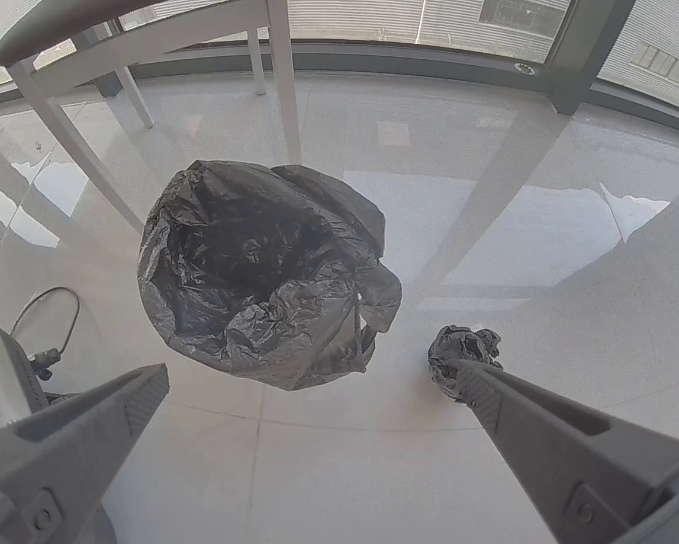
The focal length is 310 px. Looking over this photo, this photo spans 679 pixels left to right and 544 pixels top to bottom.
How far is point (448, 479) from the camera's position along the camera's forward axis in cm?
42.8

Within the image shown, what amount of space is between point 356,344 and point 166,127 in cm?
75.8

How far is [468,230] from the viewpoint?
1.936 ft

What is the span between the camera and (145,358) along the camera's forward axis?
1.551ft

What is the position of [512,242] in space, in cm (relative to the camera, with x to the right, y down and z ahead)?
(35.3, -5.0, 58.2)

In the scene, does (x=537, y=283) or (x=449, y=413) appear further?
(x=537, y=283)

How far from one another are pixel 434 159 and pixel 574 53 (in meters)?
0.581

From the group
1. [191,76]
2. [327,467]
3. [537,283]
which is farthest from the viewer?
[191,76]

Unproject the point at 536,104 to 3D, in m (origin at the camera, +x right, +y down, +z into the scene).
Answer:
(0.622, -0.481, 0.764)

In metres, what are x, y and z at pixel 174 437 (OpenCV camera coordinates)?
(-0.255, 0.276, 0.431)

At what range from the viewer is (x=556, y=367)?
1.609 ft

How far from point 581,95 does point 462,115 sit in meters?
0.411

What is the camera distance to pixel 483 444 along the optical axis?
44.8 centimetres

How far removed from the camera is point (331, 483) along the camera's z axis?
425mm

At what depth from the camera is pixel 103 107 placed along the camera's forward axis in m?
0.721

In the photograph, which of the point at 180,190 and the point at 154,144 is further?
the point at 154,144

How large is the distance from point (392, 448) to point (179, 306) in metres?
0.371

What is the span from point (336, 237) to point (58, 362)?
596mm

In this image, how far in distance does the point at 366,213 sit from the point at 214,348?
0.628 feet

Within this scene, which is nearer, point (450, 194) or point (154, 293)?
point (154, 293)

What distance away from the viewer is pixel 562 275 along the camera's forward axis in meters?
0.556

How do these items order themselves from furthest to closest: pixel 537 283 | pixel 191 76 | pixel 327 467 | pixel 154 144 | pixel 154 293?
pixel 191 76 → pixel 154 144 → pixel 537 283 → pixel 327 467 → pixel 154 293

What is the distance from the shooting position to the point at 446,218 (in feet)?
1.962
